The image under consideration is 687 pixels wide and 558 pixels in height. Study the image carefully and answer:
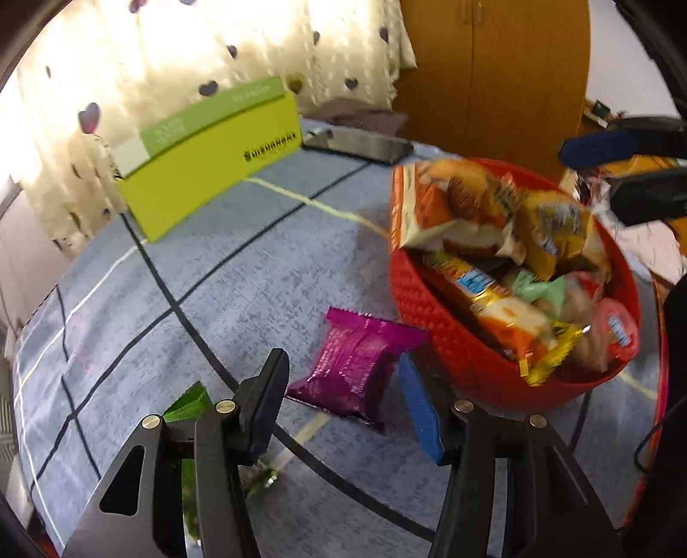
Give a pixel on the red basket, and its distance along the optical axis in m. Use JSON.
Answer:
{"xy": [464, 356], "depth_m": 0.115}

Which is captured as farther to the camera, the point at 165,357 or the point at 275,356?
the point at 165,357

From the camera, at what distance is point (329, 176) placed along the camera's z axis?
0.981ft

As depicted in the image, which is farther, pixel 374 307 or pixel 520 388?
pixel 374 307

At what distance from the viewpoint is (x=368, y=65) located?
2.109 ft

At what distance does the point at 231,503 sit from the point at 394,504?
0.11 metres

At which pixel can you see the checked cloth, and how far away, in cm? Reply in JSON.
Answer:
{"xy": [241, 275], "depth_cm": 21.1}

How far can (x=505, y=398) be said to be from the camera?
0.11m

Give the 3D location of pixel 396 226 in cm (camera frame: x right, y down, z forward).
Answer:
(3.2, -3.5, 14.7)

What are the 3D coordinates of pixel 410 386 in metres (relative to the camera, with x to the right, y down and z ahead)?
(0.026, 0.037, 0.093)

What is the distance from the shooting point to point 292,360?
0.16m

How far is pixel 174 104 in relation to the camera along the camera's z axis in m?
0.40

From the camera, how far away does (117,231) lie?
0.963ft

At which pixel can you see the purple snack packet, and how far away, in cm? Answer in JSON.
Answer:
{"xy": [357, 367], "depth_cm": 12.3}

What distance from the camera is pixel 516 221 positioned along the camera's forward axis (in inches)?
5.32

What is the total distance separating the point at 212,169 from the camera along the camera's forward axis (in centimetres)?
27.7

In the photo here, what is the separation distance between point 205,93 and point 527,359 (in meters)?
0.69

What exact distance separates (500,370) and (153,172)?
34.7 cm

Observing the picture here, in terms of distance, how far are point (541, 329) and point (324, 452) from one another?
126 millimetres
